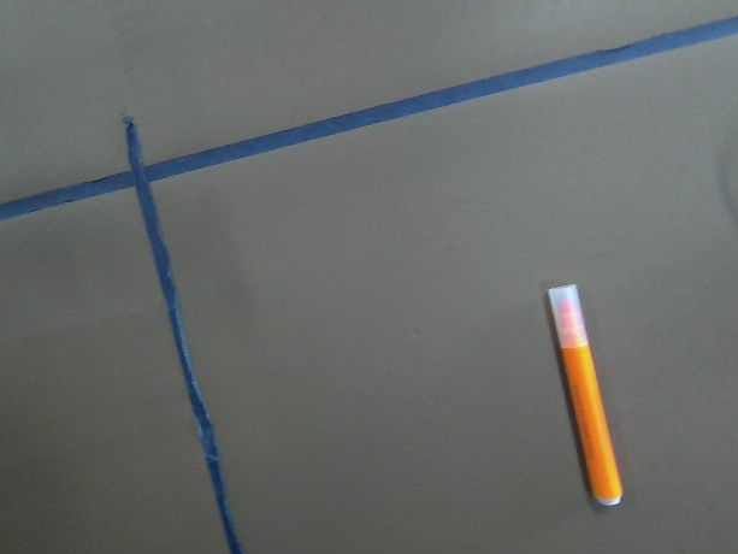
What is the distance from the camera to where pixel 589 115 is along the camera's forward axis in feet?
1.108

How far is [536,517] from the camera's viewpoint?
0.341m

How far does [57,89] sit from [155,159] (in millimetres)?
76

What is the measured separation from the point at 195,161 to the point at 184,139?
0.016 m

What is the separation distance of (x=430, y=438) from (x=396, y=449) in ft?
0.071

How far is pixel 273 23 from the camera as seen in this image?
34.3 centimetres

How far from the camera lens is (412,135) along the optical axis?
341mm

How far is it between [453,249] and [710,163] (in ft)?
0.530

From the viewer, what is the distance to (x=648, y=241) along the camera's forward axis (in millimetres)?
337

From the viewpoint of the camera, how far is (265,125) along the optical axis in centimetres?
34.4

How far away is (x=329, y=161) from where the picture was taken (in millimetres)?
343

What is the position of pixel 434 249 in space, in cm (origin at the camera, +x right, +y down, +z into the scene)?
(4.0, -1.6, 34.2)

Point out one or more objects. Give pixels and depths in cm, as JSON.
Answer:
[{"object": "orange pen", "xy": [586, 406], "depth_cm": 33.1}]

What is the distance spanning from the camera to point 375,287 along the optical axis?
0.343 meters

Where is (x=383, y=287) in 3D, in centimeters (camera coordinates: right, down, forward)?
(0.9, 0.6, 34.3)
